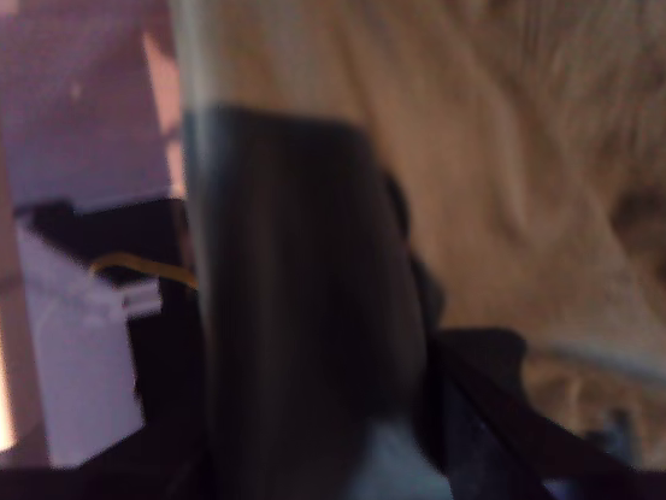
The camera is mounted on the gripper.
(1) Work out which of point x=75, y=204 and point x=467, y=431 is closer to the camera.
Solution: Point x=467, y=431.
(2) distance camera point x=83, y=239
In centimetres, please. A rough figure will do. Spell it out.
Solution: Seventy-nine centimetres.
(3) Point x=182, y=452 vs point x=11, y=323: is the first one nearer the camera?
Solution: Yes.
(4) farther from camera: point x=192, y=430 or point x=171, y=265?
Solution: Point x=171, y=265.
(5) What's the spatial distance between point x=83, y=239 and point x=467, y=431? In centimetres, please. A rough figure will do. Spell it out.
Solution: Seventy-nine centimetres.
